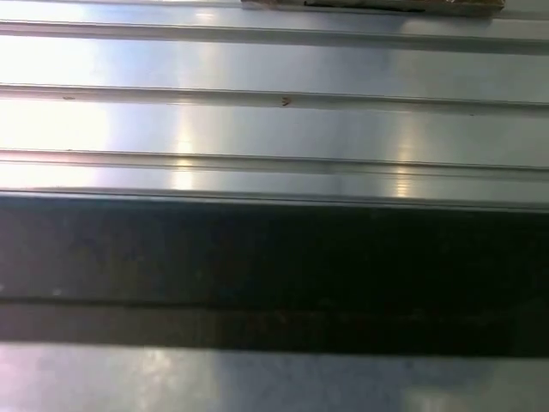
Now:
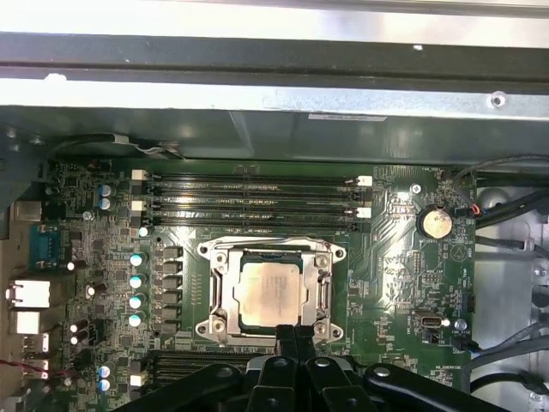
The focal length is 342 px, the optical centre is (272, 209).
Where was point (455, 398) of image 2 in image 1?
on the gripper
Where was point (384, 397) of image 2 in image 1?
on the gripper
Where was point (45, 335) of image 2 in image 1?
out of view
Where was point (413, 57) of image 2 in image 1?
out of view
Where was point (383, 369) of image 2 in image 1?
on the gripper
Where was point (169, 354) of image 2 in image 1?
out of view
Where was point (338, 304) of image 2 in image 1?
out of view
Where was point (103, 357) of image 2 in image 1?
out of view
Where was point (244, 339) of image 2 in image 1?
out of view
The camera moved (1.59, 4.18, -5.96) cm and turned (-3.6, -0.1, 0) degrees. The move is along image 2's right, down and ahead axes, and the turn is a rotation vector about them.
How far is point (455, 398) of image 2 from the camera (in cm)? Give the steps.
Same point in image 1: it moves with the camera, so can't triangulate
Depth by eye ≈ 9.3 cm
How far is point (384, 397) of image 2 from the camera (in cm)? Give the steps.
Same point in image 1: it moves with the camera, so can't triangulate
Depth by eye ≈ 10.3 cm
